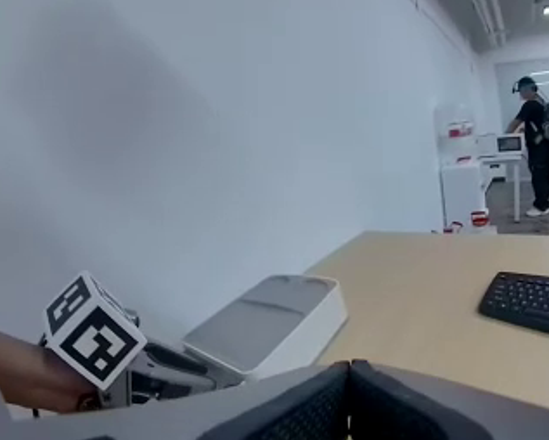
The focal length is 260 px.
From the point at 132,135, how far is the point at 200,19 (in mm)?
338

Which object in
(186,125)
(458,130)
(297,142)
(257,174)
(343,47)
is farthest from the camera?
(458,130)

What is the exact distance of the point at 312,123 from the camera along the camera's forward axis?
83.2cm

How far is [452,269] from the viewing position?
522 mm

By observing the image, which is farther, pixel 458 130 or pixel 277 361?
pixel 458 130

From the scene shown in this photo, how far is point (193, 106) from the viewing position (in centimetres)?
59.6

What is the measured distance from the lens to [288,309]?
447 millimetres

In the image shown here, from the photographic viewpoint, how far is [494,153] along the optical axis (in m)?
2.16

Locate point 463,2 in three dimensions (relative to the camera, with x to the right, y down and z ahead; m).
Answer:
(2.502, -3.354, 2.590)

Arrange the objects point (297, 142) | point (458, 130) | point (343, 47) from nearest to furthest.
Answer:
point (297, 142), point (343, 47), point (458, 130)

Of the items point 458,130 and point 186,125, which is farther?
point 458,130

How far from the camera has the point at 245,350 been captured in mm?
372

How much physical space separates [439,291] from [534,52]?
5274 mm

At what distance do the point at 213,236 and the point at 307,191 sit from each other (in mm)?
332

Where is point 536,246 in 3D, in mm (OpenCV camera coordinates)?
(663, 64, 456)

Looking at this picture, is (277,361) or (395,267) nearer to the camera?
(277,361)

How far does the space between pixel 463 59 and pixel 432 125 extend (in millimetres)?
1978

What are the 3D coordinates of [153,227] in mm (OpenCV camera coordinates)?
(-250, 14, 547)

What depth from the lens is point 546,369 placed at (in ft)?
0.63

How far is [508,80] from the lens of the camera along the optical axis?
120.67 inches

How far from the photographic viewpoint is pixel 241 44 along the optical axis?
2.171ft

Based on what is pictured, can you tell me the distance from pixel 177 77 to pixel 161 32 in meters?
0.11

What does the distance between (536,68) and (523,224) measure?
3203mm
